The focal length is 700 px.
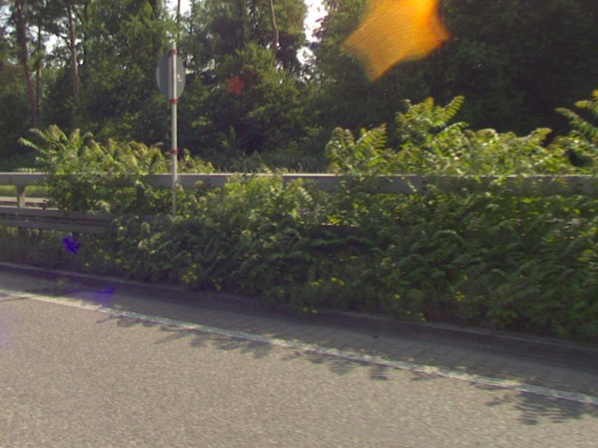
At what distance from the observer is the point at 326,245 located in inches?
285

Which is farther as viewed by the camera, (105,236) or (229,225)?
(105,236)

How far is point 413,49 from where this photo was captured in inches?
1539

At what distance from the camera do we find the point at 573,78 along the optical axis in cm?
3659

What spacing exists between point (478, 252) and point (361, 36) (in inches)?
1266

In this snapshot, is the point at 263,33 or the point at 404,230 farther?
the point at 263,33

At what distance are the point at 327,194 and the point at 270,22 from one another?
59096mm

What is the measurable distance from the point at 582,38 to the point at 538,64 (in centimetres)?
253

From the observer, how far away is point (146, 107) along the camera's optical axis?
4101cm

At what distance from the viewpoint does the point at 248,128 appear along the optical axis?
39653mm

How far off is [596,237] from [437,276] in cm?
125

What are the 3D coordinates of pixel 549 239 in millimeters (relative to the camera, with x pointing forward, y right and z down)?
(6632, 2075, 109)

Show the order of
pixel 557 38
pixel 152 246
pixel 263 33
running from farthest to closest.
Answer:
pixel 263 33 > pixel 557 38 > pixel 152 246

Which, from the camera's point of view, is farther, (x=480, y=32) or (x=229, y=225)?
(x=480, y=32)

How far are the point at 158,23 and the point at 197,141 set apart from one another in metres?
7.52

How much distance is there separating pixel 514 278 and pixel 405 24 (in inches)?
1313

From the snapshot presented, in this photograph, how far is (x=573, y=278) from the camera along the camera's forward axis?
622cm

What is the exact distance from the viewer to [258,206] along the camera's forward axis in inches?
300

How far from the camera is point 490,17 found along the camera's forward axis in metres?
36.0

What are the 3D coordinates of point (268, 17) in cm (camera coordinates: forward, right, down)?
(6890, -296, -1978)

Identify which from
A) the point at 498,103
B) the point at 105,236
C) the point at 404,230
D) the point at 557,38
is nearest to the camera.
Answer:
the point at 404,230

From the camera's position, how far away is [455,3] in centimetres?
3741

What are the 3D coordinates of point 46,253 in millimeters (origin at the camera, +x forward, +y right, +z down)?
(9143, -3407, 427)
